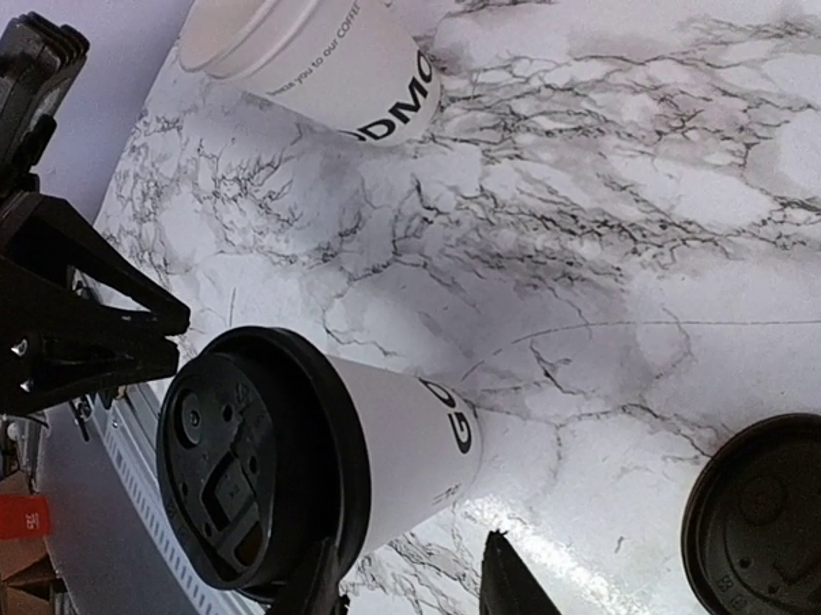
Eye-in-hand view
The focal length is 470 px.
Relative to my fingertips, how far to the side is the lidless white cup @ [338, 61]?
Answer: Left 3 centimeters.
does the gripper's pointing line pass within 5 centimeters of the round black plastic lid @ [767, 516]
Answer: No.
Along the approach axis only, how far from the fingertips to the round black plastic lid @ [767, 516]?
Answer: About 2 centimeters.
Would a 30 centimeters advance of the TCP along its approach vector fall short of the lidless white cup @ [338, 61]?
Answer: No.
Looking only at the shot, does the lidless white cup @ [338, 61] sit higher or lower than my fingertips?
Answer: Higher.
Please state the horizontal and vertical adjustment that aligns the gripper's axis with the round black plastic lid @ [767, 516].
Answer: Right 13 centimeters / down 3 centimeters.
